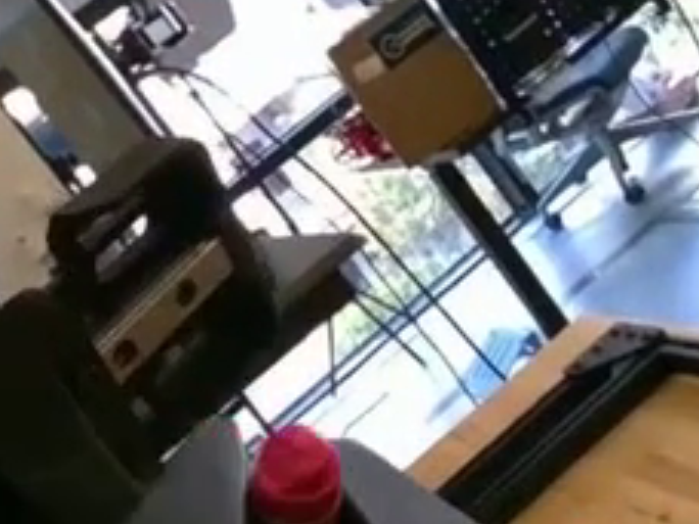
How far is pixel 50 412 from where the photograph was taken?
6.04 inches

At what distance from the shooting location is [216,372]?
218 millimetres

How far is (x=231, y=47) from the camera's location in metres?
3.545

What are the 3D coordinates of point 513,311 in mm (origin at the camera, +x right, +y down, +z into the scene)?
(541, 171, 3489)

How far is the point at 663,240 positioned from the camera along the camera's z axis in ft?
10.896

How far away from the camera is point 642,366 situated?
29.80 inches

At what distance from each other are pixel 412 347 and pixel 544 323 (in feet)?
1.681

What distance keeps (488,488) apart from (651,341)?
0.542 feet

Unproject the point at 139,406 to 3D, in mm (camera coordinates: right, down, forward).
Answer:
(-44, 30, 204)

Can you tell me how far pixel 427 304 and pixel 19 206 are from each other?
141.8 centimetres

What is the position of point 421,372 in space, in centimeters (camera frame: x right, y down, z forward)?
(22.8, 37.4, 340.0)

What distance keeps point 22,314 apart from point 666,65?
388.0cm

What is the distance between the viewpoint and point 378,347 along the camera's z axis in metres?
3.448

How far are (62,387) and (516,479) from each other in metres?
0.615

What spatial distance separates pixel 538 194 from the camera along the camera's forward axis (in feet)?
12.354

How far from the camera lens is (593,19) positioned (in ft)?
8.154

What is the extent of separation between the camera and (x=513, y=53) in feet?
7.993

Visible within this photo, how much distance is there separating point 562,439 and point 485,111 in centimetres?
179.0
